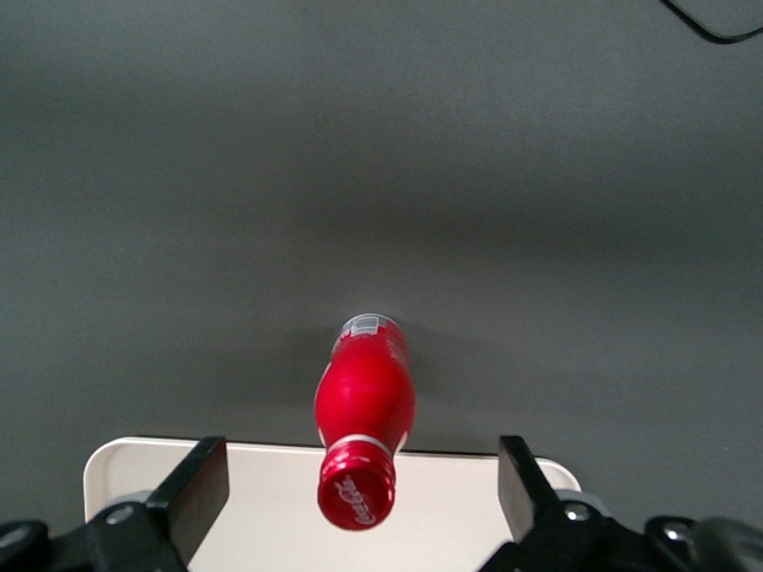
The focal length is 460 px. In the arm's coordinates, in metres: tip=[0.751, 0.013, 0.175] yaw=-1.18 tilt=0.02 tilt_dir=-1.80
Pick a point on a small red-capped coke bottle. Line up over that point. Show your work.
Small red-capped coke bottle: pixel (364, 396)
Going straight down, the gripper lands at: (363, 392)
Error right in the picture ~ -0.001 m
Error up in the picture ~ -0.002 m
Picture right, in the arm's axes = (cos(yaw), sin(yaw)) = (cos(-1.18), sin(-1.18)) = (0.381, -0.925)
Picture up, in the arm's axes = (-sin(yaw), cos(yaw)) = (0.925, 0.381)
Move = error right * picture right + error up * picture up = -0.001 * (0.381, -0.925) + (-0.002) * (0.925, 0.381) = (-0.002, 0.000) m
Target = tip + move = (0.751, 0.013) + (-0.002, 0.000) = (0.749, 0.013) m
Length of the move = sqrt((-0.002)**2 + 0.000**2) = 0.002 m
Lined up already (within 0.02 m)? 0.002 < 0.02, so yes
